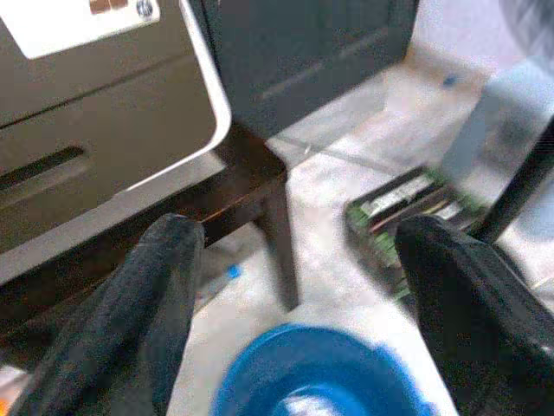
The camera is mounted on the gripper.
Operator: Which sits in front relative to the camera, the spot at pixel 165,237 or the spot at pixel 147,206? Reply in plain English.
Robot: That's the spot at pixel 165,237.
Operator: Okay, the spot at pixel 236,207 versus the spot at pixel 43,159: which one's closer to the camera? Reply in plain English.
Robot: The spot at pixel 43,159 is the nearer one.
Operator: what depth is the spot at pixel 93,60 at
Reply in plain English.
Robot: Maybe 0.248 metres.
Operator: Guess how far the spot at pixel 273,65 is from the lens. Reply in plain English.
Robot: Estimated at 0.957 metres.
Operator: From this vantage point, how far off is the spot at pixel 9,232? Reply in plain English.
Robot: Estimated at 0.270 metres.
